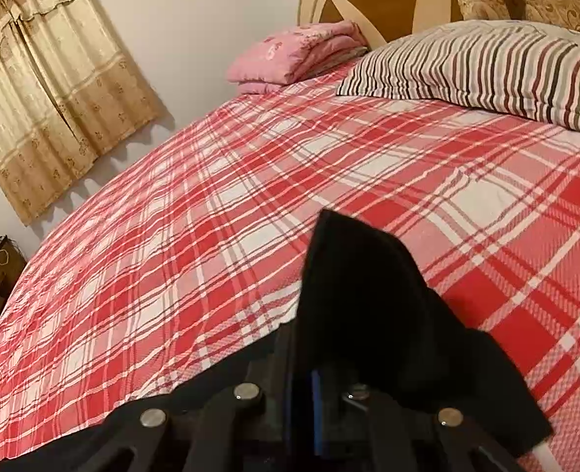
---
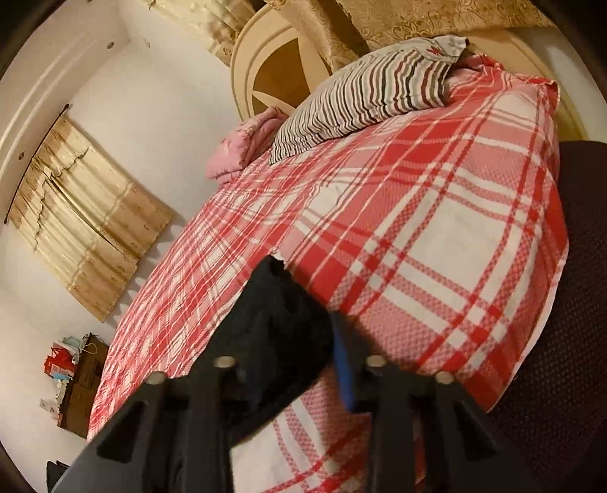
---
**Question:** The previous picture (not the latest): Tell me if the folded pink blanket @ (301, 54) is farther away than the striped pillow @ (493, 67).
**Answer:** Yes.

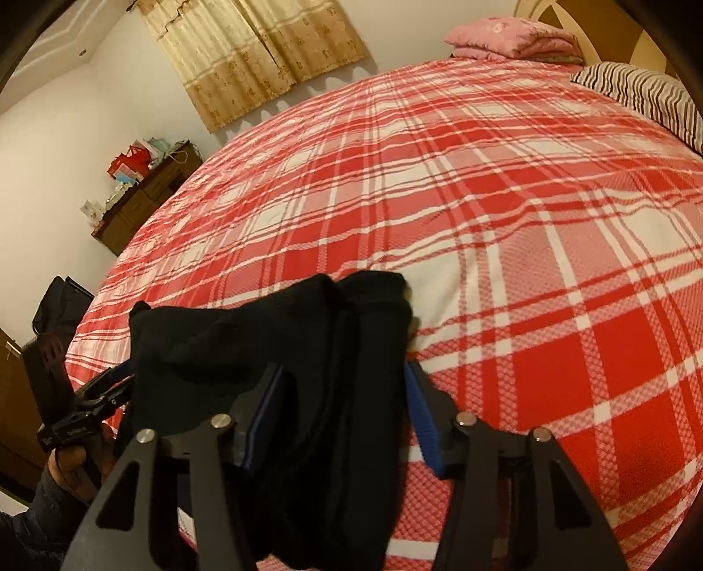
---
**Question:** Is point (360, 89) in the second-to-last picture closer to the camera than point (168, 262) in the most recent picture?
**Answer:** Yes.

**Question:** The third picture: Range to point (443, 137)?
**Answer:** Approx. 272 mm.

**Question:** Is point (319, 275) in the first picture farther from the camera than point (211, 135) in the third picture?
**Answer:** No.

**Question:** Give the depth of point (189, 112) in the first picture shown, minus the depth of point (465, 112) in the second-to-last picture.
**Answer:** 1907 mm.

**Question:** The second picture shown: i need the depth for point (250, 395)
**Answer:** Approx. 68 mm.

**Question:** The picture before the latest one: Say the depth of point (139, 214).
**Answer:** Approx. 1892 mm.

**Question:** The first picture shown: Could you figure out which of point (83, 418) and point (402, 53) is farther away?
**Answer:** Point (402, 53).

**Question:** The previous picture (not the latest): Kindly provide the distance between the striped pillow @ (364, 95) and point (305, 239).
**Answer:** Approx. 297 mm.

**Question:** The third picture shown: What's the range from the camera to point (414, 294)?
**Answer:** Approx. 140 mm.

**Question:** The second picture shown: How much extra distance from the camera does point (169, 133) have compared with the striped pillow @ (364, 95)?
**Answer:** Approx. 1500 mm.

